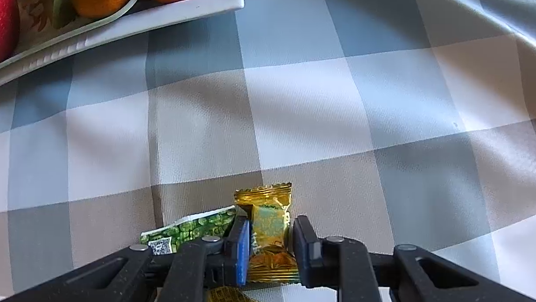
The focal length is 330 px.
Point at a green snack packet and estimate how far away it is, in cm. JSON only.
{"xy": [165, 241], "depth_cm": 15.4}
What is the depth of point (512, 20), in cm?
18.9
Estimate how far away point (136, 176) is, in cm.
18.6
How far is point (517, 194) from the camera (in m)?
0.17
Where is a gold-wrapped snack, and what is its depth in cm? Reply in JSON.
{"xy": [265, 205], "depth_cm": 14.4}
